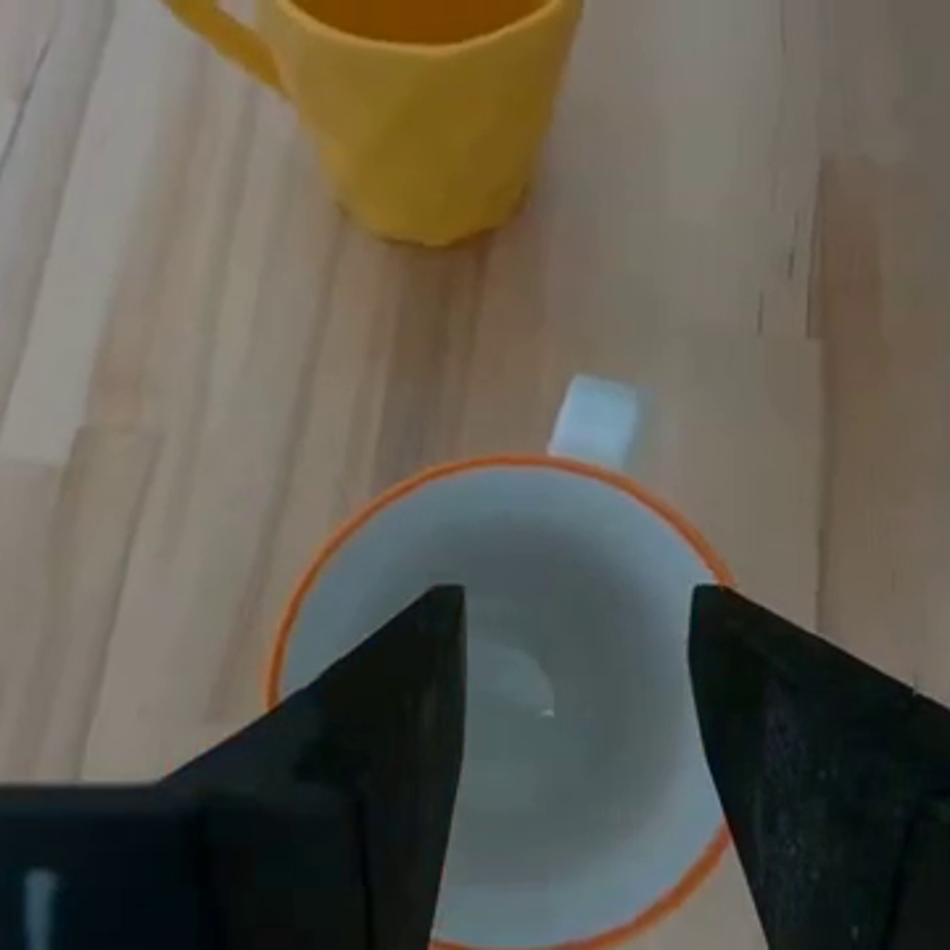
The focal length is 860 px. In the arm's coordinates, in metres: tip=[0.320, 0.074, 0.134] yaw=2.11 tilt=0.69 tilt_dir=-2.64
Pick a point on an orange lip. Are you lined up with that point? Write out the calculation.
Orange lip: pixel (663, 906)
Where the gripper would land if lowered straight down: (540, 721)
Offset right in the picture ≈ 0.015 m
Offset up in the picture ≈ -0.037 m
Picture right, in the arm's axes = (cos(yaw), sin(yaw)) = (cos(2.11), sin(2.11)) = (-0.513, 0.858)
Picture up, in the arm's axes = (-sin(yaw), cos(yaw)) = (-0.858, -0.513)
Move = offset right × picture right + offset up × picture up = 0.015 × (-0.513, 0.858) + (-0.037) × (-0.858, -0.513) = (0.024, 0.032) m
New position = tip + move = (0.320, 0.074) + (0.024, 0.032) = (0.344, 0.106) m
Distance to move = √(0.024² + 0.032²) = 0.040 m
Lined up (within 0.02 m)? 0.040 ≥ 0.02, so no
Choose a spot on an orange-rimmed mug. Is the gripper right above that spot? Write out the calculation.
Orange-rimmed mug: pixel (589, 829)
Where the gripper would land if lowered straight down: (540, 721)
Offset right in the picture ≈ 0.003 m
Offset up in the picture ≈ -0.025 m
Picture right, in the arm's axes = (cos(yaw), sin(yaw)) = (cos(2.11), sin(2.11)) = (-0.513, 0.858)
Picture up, in the arm's axes = (-sin(yaw), cos(yaw)) = (-0.858, -0.513)
Move = offset right × picture right + offset up × picture up = 0.003 × (-0.513, 0.858) + (-0.025) × (-0.858, -0.513) = (0.020, 0.015) m
New position = tip + move = (0.320, 0.074) + (0.020, 0.015) = (0.340, 0.089) m
Distance to move = √(0.020² + 0.015²) = 0.025 m
Lined up (within 0.02 m)? 0.025 ≥ 0.02, so no
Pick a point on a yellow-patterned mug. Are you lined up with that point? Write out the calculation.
Yellow-patterned mug: pixel (418, 80)
Where the gripper would land if lowered straight down: (540, 721)
Offset right in the picture ≈ -0.032 m
Offset up in the picture ≈ 0.138 m
Picture right, in the arm's axes = (cos(yaw), sin(yaw)) = (cos(2.11), sin(2.11)) = (-0.513, 0.858)
Picture up, in the arm's axes = (-sin(yaw), cos(yaw)) = (-0.858, -0.513)
Move = offset right × picture right + offset up × picture up = -0.032 × (-0.513, 0.858) + 0.138 × (-0.858, -0.513) = (-0.102, -0.098) m
New position = tip + move = (0.320, 0.074) + (-0.102, -0.098) = (0.218, -0.024) m
Distance to move = √((-0.102)² + (-0.098)²) = 0.141 m
Lined up (within 0.02 m)? 0.141 ≥ 0.02, so no
